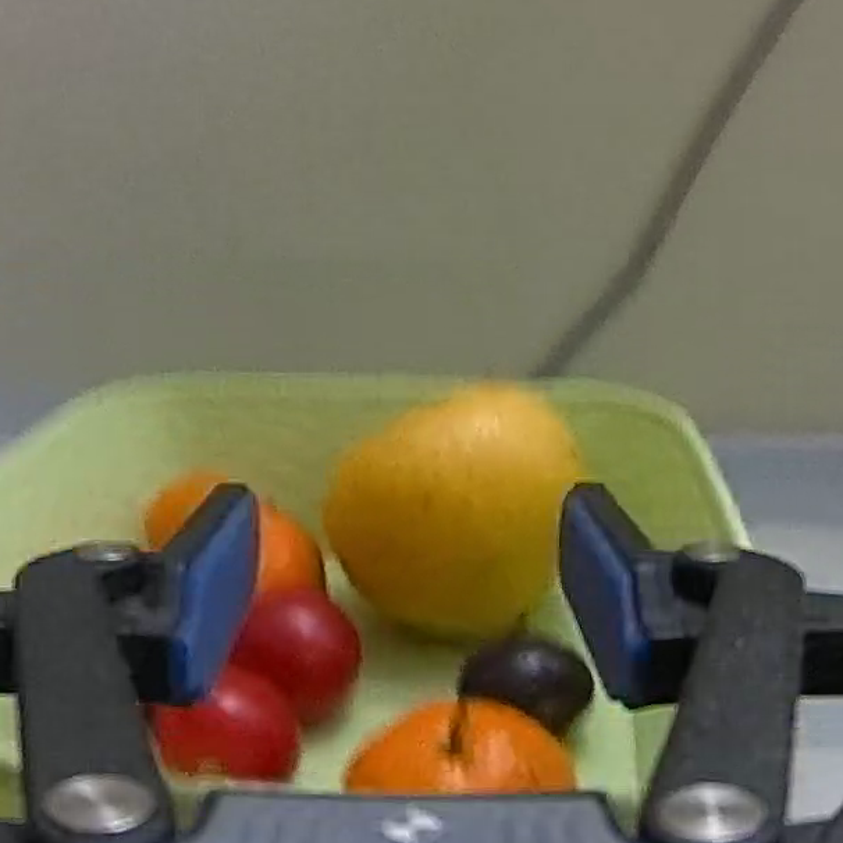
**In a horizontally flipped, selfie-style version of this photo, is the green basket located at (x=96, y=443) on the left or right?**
right

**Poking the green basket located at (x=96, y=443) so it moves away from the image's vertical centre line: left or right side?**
right

